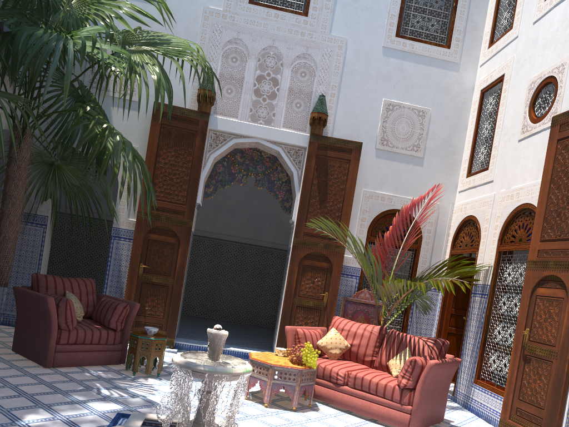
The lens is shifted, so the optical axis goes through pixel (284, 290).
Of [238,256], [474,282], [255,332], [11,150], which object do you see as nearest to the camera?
[11,150]

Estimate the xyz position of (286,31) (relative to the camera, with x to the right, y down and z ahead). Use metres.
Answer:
(0.02, -2.78, 5.22)

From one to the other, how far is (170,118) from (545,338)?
10.8 ft

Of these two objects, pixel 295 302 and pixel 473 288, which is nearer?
pixel 473 288

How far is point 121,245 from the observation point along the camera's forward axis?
513 centimetres

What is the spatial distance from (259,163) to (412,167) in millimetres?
1718

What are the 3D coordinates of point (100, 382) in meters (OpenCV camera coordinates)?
(-1.33, 0.66, 3.52)

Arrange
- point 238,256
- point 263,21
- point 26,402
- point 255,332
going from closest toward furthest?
1. point 26,402
2. point 263,21
3. point 255,332
4. point 238,256

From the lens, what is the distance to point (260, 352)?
3.97 m

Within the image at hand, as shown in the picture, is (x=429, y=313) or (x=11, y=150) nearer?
(x=11, y=150)

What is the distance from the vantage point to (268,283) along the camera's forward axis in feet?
26.6

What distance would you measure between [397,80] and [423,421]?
3.77m

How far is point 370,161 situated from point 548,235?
7.44 feet

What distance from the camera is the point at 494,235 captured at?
180 inches

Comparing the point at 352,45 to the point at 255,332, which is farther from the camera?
the point at 255,332

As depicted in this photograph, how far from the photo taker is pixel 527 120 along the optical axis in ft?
14.2

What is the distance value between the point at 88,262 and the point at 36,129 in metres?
3.08

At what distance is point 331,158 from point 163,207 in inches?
73.3

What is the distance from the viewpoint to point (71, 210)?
5.11 m

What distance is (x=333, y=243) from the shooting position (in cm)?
527

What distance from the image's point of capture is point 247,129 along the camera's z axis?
5210 millimetres

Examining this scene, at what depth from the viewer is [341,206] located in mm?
5274

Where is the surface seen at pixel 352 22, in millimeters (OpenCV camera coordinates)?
(742, -2917, 5303)
